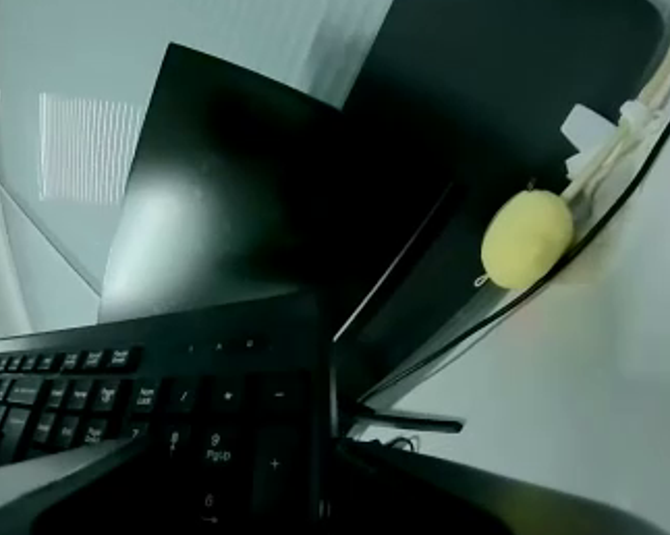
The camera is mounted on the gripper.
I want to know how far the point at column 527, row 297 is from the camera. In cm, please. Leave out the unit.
27.5
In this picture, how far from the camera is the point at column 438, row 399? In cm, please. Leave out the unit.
29.9
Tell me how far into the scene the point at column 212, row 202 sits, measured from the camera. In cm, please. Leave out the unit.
32.1
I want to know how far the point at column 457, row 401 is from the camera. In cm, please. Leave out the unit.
26.9
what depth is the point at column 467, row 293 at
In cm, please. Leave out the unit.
36.8
